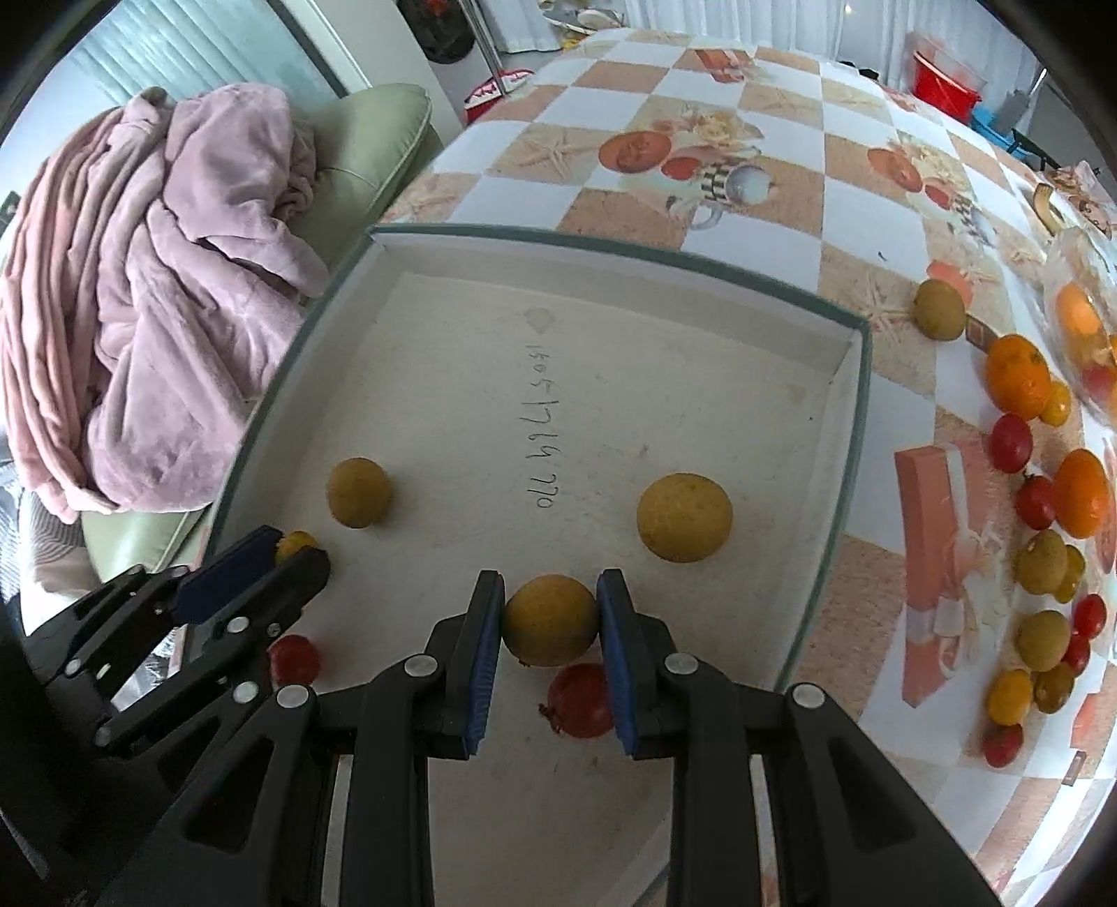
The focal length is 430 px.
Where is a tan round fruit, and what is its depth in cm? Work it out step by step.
Position in the image: (684, 515)
Opposite edges: (684, 473), (684, 562)
Size in the image = 562 − 473 = 89 px
True size ≈ 2.5 cm
Depth = focal length × true size / size in the image = 430 × 2.5 / 89 = 12.1 cm
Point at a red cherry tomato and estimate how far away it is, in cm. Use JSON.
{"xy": [576, 709], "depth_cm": 10.5}
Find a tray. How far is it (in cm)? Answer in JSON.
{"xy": [521, 379], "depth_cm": 15.8}
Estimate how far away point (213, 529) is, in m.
0.145
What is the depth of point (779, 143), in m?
0.172
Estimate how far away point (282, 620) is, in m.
0.117
